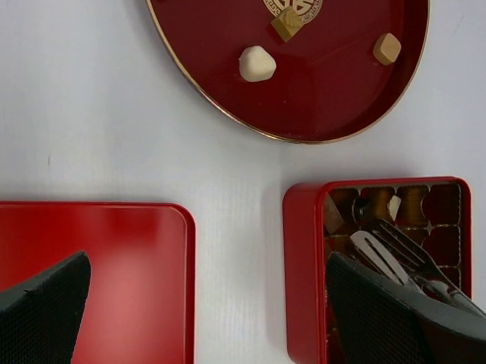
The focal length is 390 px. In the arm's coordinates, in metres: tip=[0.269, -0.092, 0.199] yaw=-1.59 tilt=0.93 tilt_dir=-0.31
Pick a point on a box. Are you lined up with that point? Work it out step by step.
Box: pixel (303, 272)
Spot straight below the gripper: (131, 236)
Offset right in the image ~ 0.148 m
Offset up in the image ~ -0.034 m
Image right, in the arm's axes = (cos(yaw), sin(yaw)) = (cos(-1.59), sin(-1.59)) = (-0.019, -1.000)
Image up, in the arm's axes = (-sin(yaw), cos(yaw)) = (1.000, -0.019)
Move = offset right * image right + offset up * image up = 0.148 * (-0.019, -1.000) + (-0.034) * (1.000, -0.019) = (-0.037, -0.147) m
Target = tip + move = (0.269, -0.092) + (-0.037, -0.147) = (0.232, -0.239) m
Distance to move = sqrt((-0.037)**2 + (-0.147)**2) = 0.152 m
Lined up (within 0.02 m)? 0.152 >= 0.02, so no
